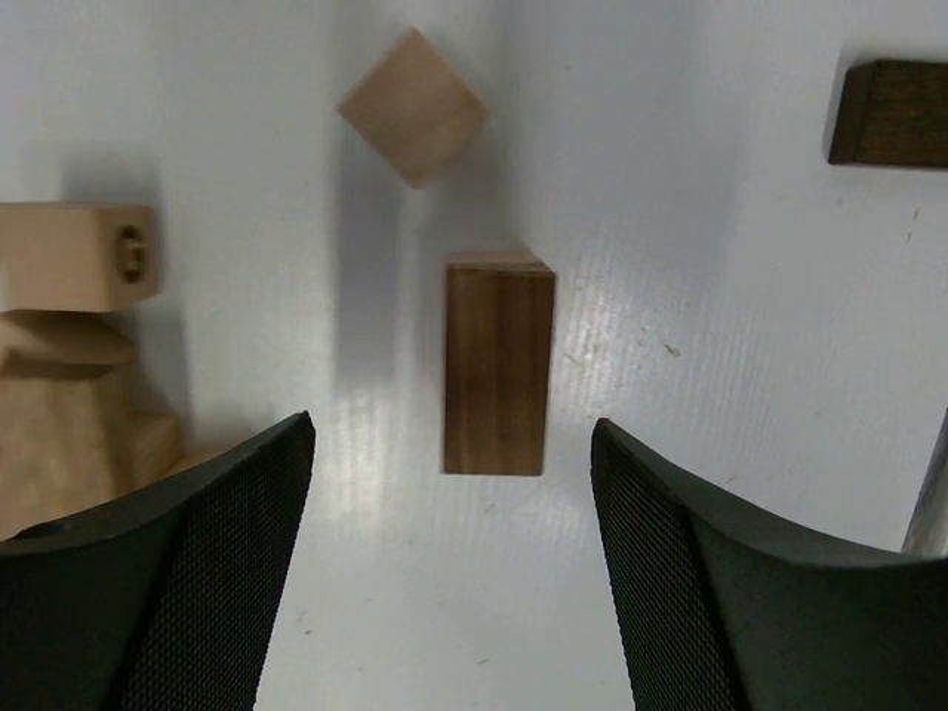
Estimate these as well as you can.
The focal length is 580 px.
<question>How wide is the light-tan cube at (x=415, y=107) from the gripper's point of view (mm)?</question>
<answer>32 millimetres.</answer>
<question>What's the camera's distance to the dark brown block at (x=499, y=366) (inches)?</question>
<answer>6.3 inches.</answer>
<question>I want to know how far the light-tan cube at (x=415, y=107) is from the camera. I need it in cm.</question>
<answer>15.5 centimetres.</answer>
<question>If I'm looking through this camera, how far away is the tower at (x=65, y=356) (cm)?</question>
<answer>17.2 centimetres.</answer>
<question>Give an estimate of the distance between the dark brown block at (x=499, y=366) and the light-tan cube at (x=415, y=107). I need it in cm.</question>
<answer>7.3 centimetres.</answer>
